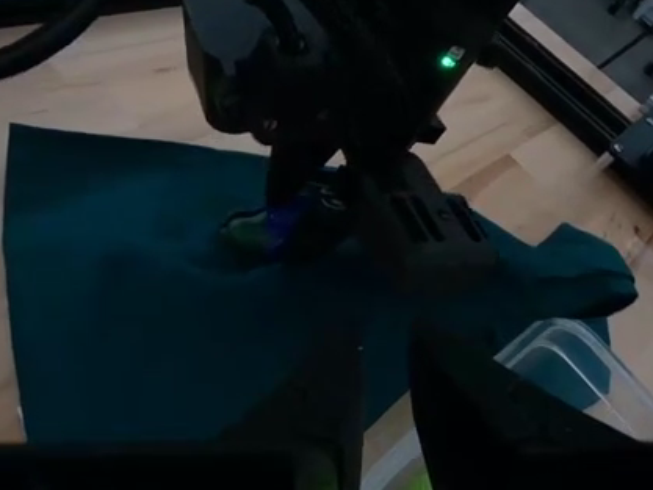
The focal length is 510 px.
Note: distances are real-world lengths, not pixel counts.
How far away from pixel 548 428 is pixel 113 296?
22.4cm

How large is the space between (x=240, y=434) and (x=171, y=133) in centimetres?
29.9

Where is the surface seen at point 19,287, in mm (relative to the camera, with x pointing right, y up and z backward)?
(-141, -20, -235)

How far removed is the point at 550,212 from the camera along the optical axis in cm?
42.4

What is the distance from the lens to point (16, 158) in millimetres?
270

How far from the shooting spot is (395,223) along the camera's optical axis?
181 millimetres

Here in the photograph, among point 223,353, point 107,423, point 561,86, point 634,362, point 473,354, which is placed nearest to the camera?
point 473,354

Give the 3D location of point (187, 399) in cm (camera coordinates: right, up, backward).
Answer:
(-6.3, -7.0, -22.9)

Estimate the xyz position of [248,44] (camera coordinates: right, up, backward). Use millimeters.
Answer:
(-25, 64, -165)

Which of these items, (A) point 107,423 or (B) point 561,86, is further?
(B) point 561,86

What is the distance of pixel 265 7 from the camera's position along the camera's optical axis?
16.8cm

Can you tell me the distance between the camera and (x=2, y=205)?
26.0cm

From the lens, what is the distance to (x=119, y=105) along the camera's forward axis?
0.33m

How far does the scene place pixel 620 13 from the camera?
11.621ft

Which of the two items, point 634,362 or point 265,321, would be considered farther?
point 634,362

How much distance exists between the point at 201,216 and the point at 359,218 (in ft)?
0.41

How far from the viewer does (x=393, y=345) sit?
0.28 m

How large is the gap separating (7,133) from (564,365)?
0.33 m

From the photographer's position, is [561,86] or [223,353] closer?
[223,353]

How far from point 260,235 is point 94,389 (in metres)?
0.11

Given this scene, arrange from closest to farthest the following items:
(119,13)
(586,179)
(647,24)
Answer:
(119,13) → (586,179) → (647,24)

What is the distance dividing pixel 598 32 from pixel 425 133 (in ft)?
11.95

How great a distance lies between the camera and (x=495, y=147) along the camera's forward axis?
453mm
